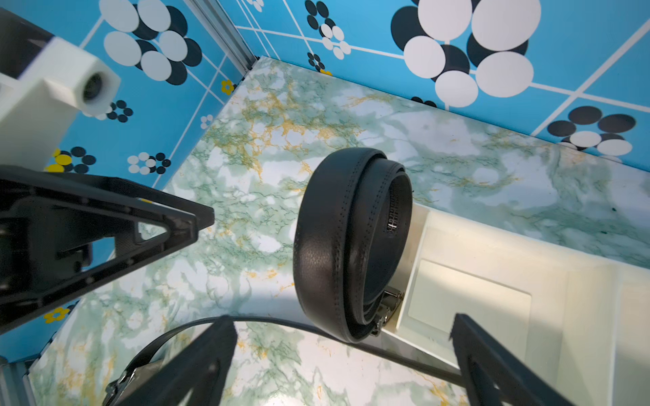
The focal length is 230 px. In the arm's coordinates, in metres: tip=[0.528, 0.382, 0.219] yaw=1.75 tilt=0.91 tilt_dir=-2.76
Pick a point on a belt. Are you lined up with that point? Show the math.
Belt: at (357, 200)
Where the gripper would land if it went straight down: (362, 320)
Error right in the image: about 0.007 m, after correcting for the viewing angle (in raw pixels, the point is left of the landing spot)
Error up in the image: about 0.065 m
Image right, in the arm's axes = (cos(yaw), sin(yaw)) = (cos(1.75), sin(1.75)) = (-0.178, 0.984)
Image up, in the arm's axes = (-sin(yaw), cos(yaw)) = (-0.984, -0.178)
Move = error right * image right + error up * image up = 0.007 * (-0.178, 0.984) + 0.065 * (-0.984, -0.178) = (-0.065, -0.005) m
Target = tip + move = (0.528, 0.382) + (-0.065, -0.005) = (0.463, 0.377) m
Distance to move = sqrt((-0.065)^2 + (-0.005)^2) = 0.065 m
Lined up (within 0.02 m)? 0.065 >= 0.02, so no
